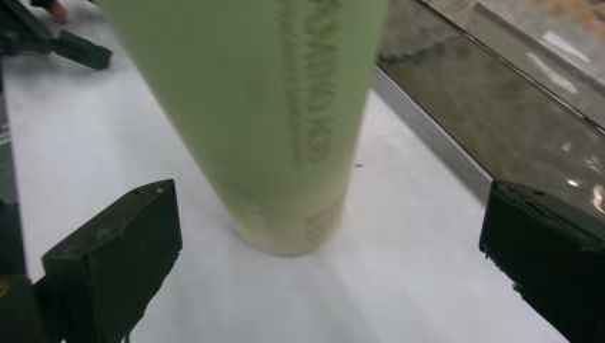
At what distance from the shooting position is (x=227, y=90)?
73 millimetres

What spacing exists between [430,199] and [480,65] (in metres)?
0.09

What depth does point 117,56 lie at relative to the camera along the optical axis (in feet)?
1.00

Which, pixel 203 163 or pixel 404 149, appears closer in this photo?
pixel 203 163

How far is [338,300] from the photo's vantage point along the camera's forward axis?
0.609ft

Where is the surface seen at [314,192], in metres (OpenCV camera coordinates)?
(0.005, 0.009, 0.128)

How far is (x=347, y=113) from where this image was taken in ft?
0.32

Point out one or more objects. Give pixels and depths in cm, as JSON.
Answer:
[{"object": "green bottle", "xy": [264, 107], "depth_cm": 7.8}]

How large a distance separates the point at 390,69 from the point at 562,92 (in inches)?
5.71

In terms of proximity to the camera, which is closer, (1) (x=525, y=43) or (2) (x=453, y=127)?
(2) (x=453, y=127)

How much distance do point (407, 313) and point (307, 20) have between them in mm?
175

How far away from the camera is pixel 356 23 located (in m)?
0.07

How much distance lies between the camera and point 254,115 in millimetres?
80

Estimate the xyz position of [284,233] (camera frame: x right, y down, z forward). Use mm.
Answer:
(-9, 32, 161)

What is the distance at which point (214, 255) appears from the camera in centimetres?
20.3

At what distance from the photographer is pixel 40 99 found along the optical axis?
0.28 metres

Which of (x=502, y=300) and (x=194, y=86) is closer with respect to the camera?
(x=194, y=86)

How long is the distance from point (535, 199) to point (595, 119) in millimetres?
247
